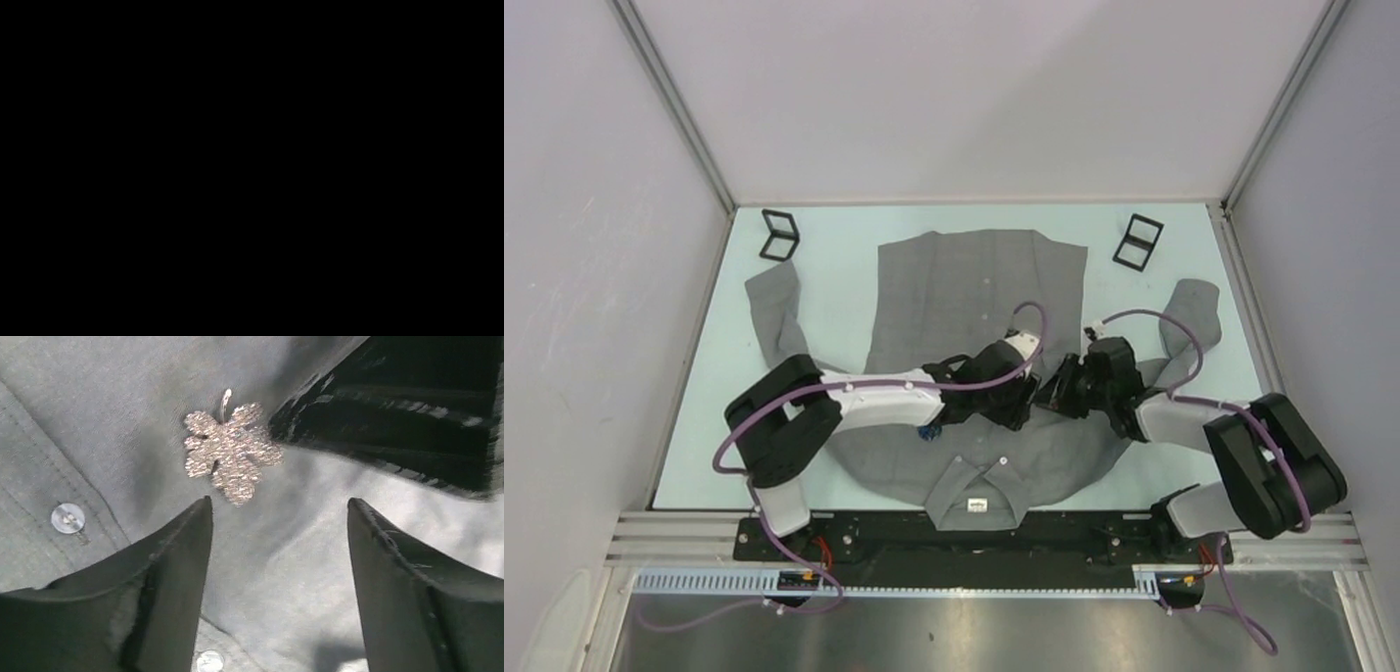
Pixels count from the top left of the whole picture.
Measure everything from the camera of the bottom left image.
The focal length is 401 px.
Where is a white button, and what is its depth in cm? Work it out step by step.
Location: (68, 516)
Endpoints: (67, 504), (67, 534)
Size in the image = 534 - 504 = 30 px
Real size ≈ 1.2 cm
Distance from the camera = focal length · real size / size in the image = 401 · 1.2 / 30 = 16.0 cm
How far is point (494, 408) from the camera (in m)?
0.103
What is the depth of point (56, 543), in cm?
14.8
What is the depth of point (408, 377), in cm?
11.7
